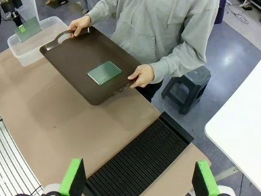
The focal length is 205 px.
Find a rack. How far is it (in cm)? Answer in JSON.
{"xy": [139, 167], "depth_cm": 77.2}
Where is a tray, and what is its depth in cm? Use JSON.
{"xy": [76, 51], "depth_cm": 83.2}
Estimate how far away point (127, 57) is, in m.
0.855
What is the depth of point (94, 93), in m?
0.725
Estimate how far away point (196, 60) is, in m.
0.809
